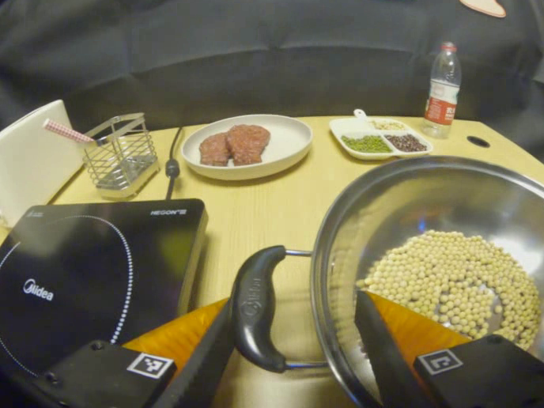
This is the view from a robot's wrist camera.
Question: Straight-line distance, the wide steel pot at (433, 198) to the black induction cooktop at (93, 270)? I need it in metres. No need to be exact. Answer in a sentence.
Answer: The Euclidean distance from the wide steel pot at (433, 198) to the black induction cooktop at (93, 270) measures 0.32 m.

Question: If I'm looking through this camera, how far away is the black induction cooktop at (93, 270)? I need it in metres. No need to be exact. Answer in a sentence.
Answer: The range from the camera to the black induction cooktop at (93, 270) is 0.17 m.

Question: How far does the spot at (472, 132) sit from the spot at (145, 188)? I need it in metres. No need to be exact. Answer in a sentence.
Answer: A string stretched from the spot at (145, 188) to the spot at (472, 132) would measure 0.69 m.

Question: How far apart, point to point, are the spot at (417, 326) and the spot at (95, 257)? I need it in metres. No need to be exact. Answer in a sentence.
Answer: The Euclidean distance from the spot at (417, 326) to the spot at (95, 257) measures 0.24 m.

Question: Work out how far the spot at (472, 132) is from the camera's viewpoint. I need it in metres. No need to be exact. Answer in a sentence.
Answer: From the viewpoint of this photo, the spot at (472, 132) is 0.43 m away.

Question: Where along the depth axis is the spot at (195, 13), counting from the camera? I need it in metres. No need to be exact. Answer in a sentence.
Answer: The distance from the camera to the spot at (195, 13) is 0.36 m.

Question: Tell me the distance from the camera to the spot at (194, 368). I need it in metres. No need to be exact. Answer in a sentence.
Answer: From the viewpoint of this photo, the spot at (194, 368) is 0.08 m away.

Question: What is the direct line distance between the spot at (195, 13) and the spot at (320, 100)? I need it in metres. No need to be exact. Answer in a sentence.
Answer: The direct distance between the spot at (195, 13) and the spot at (320, 100) works out to 0.36 m.

